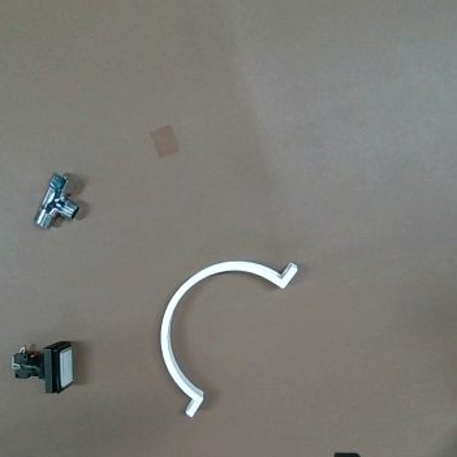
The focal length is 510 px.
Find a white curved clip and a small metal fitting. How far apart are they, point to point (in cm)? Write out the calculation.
White curved clip: at (283, 279), depth ≈ 53.1 cm
Small metal fitting: at (56, 205), depth ≈ 53.3 cm
Offset across the image ≈ 25.1 cm
Depth offset = 53.3 − 53.1 = 0.2 cm
Distance = √(offset across the image² + depth offset²) = √(25.1² + 0.2²) = 25.1 cm
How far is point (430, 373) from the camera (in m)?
0.558
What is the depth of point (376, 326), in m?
0.554
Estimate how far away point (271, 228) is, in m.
0.545
